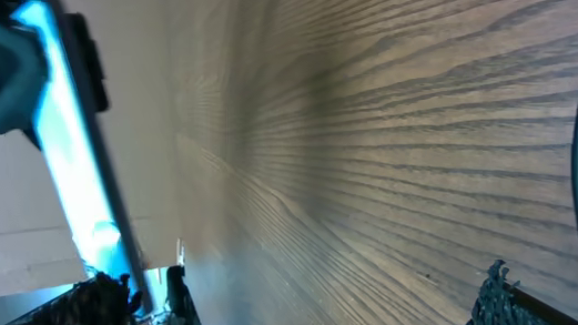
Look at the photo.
pixel (312,323) range from camera (centimeters) = 29.1
distance from camera to pixel (217,28) (centimeters) = 48.8
z offset pixel (303,170) from pixel (494,14) (centimeters) = 15.4
pixel (458,188) range from camera (centimeters) = 15.2
Euclidean distance pixel (381,138) to pixel (217,28) (centimeters) = 36.6
depth reading for pixel (527,158) (centimeters) = 12.4
camera-to-pixel (381,138) distance (centimeters) = 19.7
pixel (494,14)–pixel (458,188) distance (centimeters) = 7.0
